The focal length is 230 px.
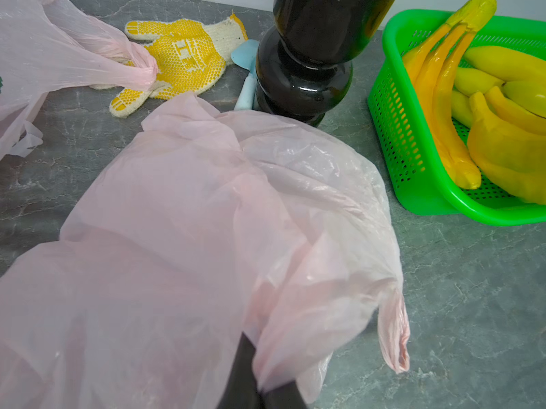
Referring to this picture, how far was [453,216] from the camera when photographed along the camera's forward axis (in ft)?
1.14

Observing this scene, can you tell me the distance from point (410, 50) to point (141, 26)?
38.1 cm

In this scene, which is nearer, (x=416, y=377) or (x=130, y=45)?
(x=130, y=45)

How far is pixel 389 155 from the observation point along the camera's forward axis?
323mm

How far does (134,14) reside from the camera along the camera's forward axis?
327 mm

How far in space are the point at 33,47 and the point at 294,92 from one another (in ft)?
0.96

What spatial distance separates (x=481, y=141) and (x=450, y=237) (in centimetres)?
12.5

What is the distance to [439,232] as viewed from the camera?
33.2cm

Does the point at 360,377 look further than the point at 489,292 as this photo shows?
No

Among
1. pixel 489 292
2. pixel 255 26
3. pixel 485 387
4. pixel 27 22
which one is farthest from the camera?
pixel 255 26

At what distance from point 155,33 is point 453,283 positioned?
513mm

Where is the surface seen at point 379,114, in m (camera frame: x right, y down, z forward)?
(0.149, -0.119, 0.338)

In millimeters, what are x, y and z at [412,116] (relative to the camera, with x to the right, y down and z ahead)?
(146, -88, 257)

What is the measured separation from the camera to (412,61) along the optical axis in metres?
0.33

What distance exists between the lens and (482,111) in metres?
0.34

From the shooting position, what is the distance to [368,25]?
173 millimetres

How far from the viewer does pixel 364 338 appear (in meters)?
0.27
